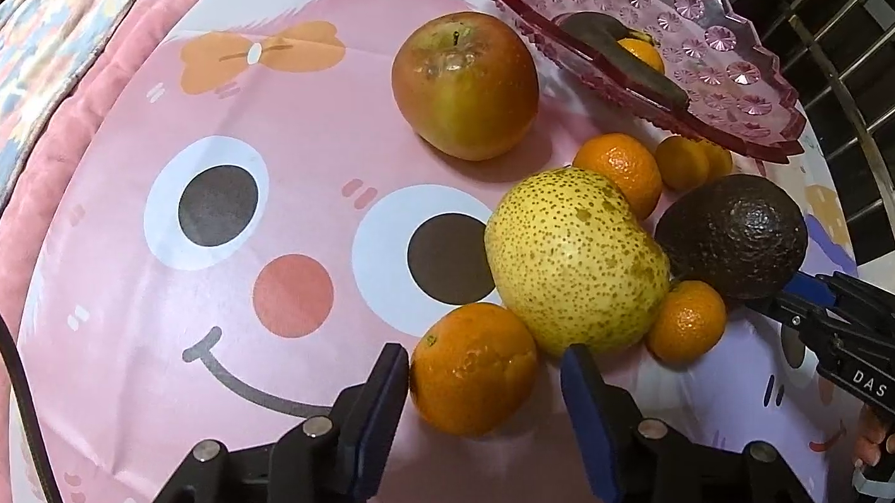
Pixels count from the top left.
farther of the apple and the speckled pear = The apple
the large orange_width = 0.05 meters
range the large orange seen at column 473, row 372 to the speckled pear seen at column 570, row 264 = 0.04 meters
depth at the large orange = 0.11 meters
